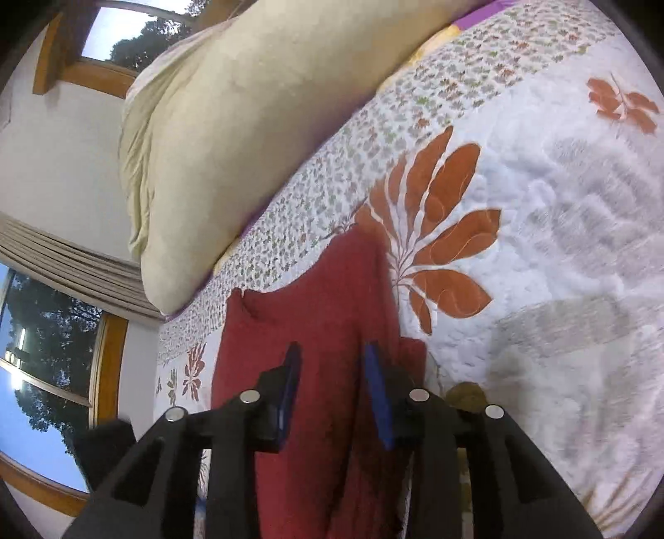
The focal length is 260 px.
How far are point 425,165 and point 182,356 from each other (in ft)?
2.49

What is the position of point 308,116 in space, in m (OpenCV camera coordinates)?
(-0.036, -0.245, 0.318)

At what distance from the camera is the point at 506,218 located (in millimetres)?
107

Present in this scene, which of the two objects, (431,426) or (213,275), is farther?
(213,275)

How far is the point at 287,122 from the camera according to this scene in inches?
12.65

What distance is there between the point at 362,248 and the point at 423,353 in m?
0.09

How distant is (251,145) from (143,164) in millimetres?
539

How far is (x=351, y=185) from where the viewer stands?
25.6 centimetres

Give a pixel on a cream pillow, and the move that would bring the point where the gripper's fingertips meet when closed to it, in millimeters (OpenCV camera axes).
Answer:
[249,137], offset (-130, -261, 205)

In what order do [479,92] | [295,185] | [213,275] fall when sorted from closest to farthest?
[479,92]
[295,185]
[213,275]

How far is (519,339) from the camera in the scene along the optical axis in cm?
9.0

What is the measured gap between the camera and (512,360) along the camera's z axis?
3.56 inches

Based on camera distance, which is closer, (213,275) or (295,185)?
(295,185)

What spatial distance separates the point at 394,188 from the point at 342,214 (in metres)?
0.08

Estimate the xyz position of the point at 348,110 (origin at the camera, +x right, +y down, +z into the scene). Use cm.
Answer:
(2.5, -25.5, 31.6)

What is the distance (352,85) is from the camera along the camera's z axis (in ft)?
0.92

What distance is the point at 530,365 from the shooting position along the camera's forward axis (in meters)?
0.08

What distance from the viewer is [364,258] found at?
18.4 cm
